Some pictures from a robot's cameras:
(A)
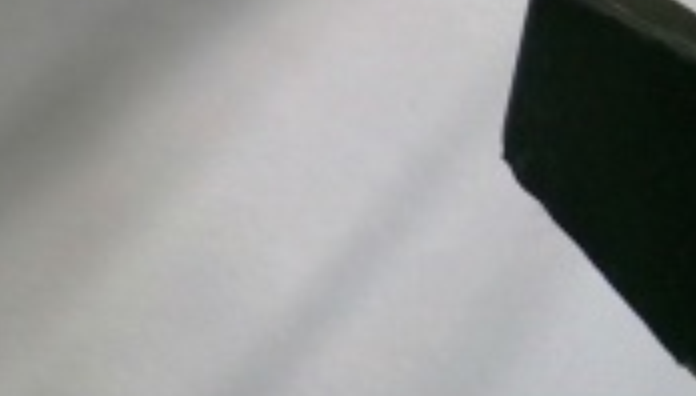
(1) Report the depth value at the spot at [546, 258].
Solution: About 24.1 cm.
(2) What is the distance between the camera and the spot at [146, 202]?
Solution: About 20.9 cm.
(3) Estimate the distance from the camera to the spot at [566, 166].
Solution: About 10.8 cm.
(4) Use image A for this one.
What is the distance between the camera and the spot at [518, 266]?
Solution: About 23.8 cm.
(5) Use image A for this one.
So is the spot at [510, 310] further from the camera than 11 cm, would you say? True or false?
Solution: True.
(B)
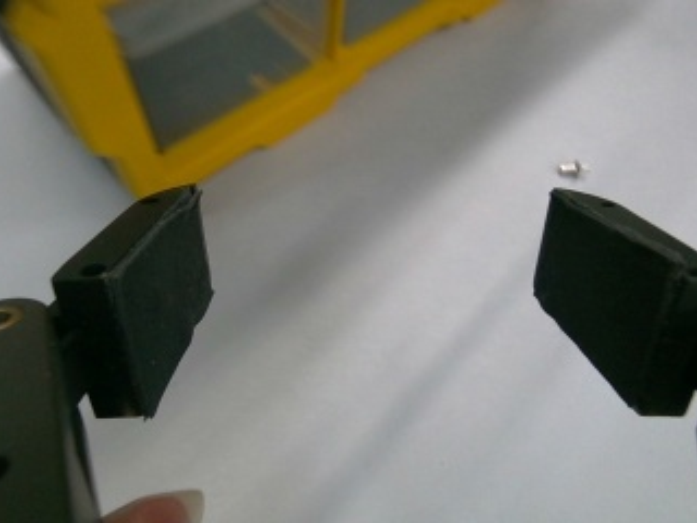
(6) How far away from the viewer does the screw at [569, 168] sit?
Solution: About 28.4 cm.
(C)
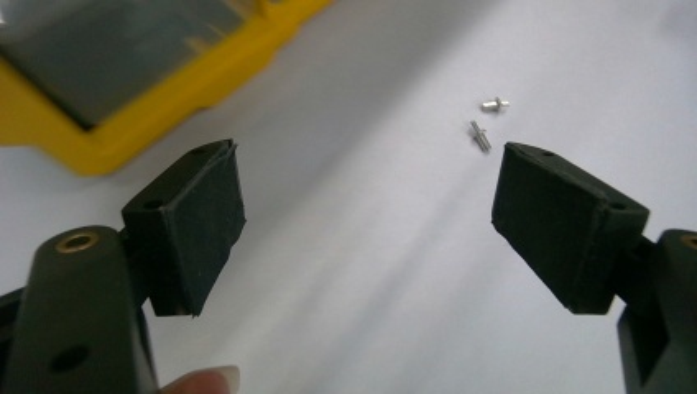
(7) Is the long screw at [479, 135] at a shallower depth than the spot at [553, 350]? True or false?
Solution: False.
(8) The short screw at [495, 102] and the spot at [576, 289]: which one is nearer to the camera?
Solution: The spot at [576, 289].
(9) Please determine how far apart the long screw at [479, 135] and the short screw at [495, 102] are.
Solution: About 3.0 cm.
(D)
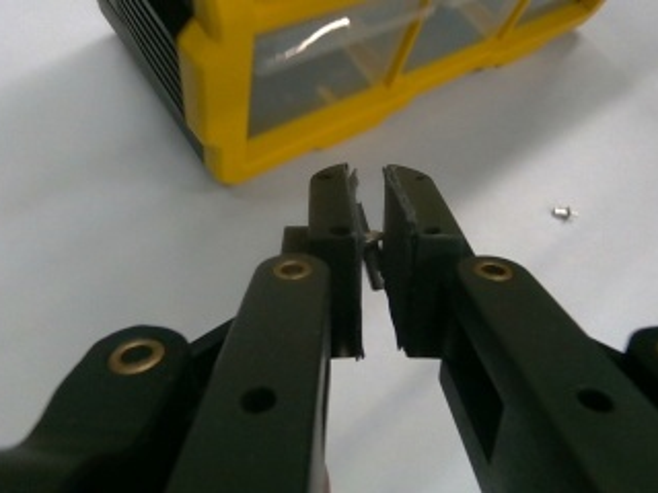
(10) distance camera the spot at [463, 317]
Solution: About 7.6 cm.
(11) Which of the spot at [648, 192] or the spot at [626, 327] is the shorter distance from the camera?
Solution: The spot at [626, 327].
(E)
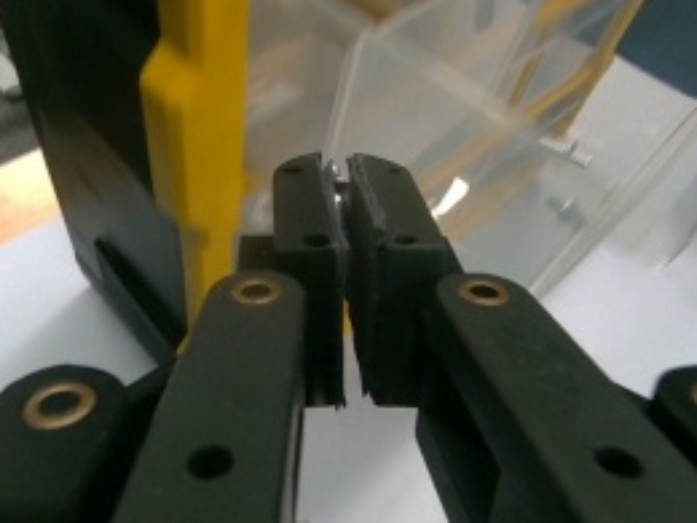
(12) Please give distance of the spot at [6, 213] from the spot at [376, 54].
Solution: About 44.1 cm.
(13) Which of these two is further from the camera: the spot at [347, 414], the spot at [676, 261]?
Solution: The spot at [676, 261].
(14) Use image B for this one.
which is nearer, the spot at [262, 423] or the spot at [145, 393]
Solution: The spot at [145, 393].
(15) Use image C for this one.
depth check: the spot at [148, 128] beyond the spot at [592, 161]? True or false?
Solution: False.
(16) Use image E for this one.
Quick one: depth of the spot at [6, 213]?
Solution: About 46.7 cm.
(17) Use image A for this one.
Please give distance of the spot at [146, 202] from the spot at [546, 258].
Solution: About 10.4 cm.
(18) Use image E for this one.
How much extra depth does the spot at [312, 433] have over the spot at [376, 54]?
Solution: About 23.5 cm.
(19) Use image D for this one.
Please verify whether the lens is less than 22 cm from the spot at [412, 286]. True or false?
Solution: True.
